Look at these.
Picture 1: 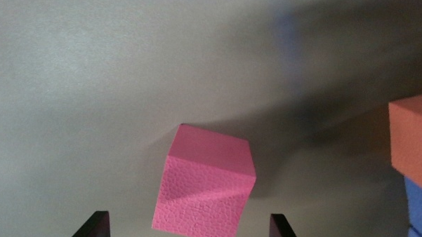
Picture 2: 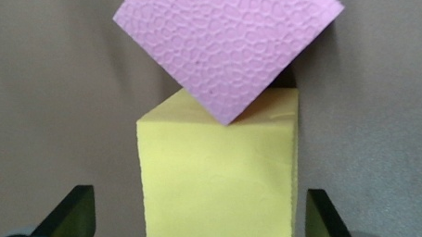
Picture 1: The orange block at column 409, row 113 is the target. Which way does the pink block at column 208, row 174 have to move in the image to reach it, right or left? right
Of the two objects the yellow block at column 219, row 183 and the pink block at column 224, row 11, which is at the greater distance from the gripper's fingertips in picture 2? the pink block
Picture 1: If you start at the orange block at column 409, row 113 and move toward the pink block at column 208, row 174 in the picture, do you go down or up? down
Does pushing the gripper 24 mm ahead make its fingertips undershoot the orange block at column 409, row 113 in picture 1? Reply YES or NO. YES
